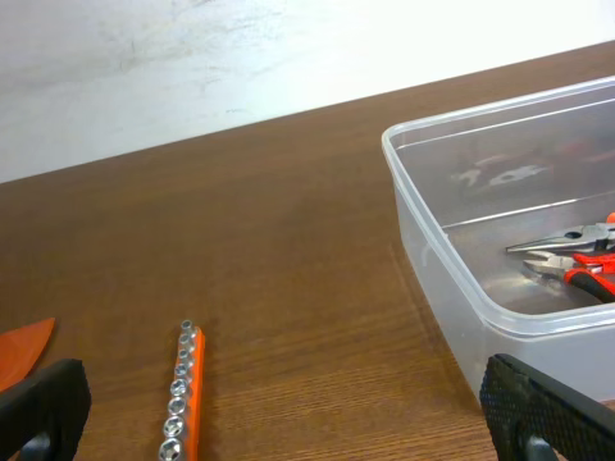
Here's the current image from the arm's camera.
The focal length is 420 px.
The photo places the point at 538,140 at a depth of 313 mm.
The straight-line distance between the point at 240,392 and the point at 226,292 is 97 mm.
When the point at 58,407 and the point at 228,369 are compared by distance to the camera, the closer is the point at 58,407.
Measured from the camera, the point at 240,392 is 273 mm away.
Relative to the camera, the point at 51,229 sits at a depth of 484 mm.
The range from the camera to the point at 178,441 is 240 mm.
